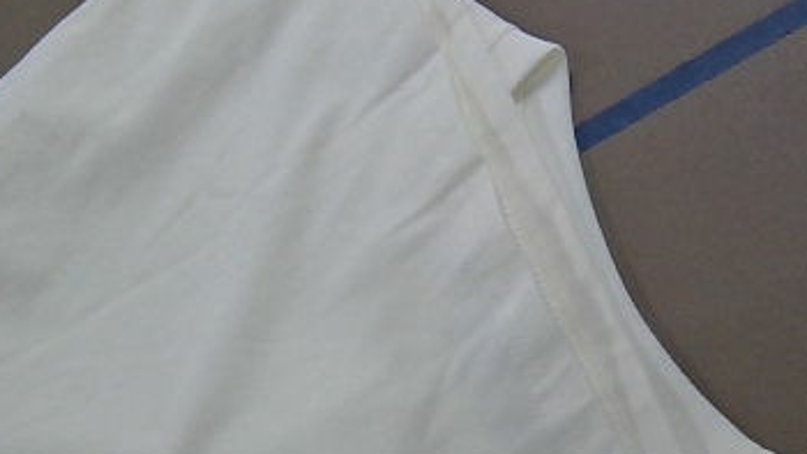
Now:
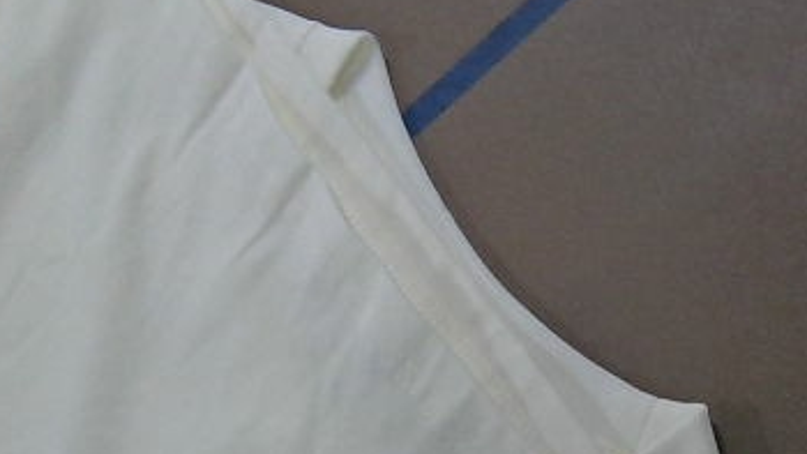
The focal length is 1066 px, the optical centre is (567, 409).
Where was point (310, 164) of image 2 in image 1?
[480, 158]
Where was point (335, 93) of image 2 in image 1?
[517, 96]
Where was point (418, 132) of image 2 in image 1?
[587, 149]
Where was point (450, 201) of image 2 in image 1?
[604, 220]
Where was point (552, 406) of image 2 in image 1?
[660, 433]
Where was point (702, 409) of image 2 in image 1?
out of view
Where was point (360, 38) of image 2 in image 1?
[551, 49]
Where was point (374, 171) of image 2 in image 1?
[539, 177]
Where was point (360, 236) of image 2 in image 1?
[514, 235]
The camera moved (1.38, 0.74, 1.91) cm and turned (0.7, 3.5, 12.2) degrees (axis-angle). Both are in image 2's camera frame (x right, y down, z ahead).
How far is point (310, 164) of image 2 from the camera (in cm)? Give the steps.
In image 1: (480, 158)
Lens distortion: small
Without the rotation = (480, 158) rotated by (-0.7, -3.5, -12.2) degrees = (365, 201)
Shift in x = 365 − 310 = 55 px
Pixels from centre = 365 − 567 = -202 px
Depth = (focal length × move right − pixels from centre × move ahead) ÷ shift = (1066 × 1.38 − (-202) × 1.91) ÷ 55 = (1471.08 − (-385.82)) ÷ 55 = 1856.9 ÷ 55 = 33.8 cm
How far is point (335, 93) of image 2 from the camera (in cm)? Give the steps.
In image 1: (517, 96)
Lens distortion: small
Without the rotation = (517, 96) rotated by (-0.7, -3.5, -12.2) degrees = (388, 133)
Shift in x = 388 − 335 = 53 px
Pixels from centre = 388 − 567 = -179 px
Depth = (focal length × move right − pixels from centre × move ahead) ÷ shift = (1066 × 1.38 − (-179) × 1.91) ÷ 53 = (1471.08 − (-341.89)) ÷ 53 = 1812.97 ÷ 53 = 34.2 cm
